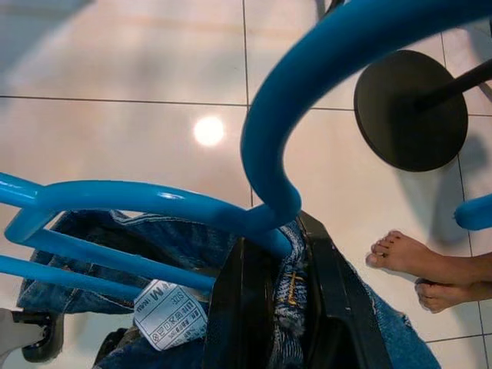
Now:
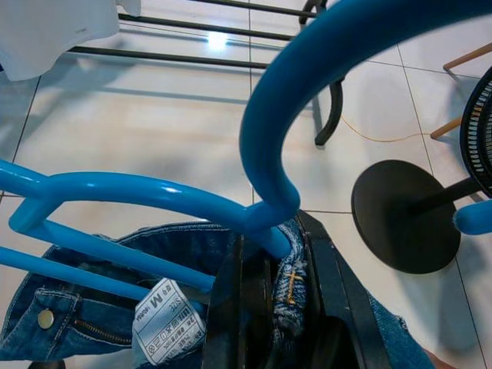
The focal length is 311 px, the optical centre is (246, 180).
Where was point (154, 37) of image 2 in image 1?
out of view
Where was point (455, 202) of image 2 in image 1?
[465, 93]
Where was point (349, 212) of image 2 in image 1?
[351, 109]
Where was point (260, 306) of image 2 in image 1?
on the gripper
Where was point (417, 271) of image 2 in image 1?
[417, 169]
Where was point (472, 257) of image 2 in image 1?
[475, 155]
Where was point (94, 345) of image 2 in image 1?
moved
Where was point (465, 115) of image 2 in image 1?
out of view
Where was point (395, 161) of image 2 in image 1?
[403, 52]
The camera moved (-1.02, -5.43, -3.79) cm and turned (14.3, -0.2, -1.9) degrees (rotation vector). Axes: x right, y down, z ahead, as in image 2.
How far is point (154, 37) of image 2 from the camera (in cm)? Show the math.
Same point in image 1: out of view, so can't triangulate
Estimated depth ≈ 88.2 cm
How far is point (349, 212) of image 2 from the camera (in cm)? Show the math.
Same point in image 1: (351, 109)
Lens distortion: small
Without the rotation = (351, 109) rotated by (-14.3, 0.2, 1.9) degrees = (351, 191)
Parallax in y = 191 - 212 = -21 px
Pixels from centre = 191 - 180 = 11 px
Depth = (focal length × move down - pixels from centre × move ahead) / parallax = (311 × (-5.43) - 11 × (-3.79)) / (-21) = (-1688.73 - (-41.69)) / (-21) = -1647.04 / (-21) = 78.4 cm
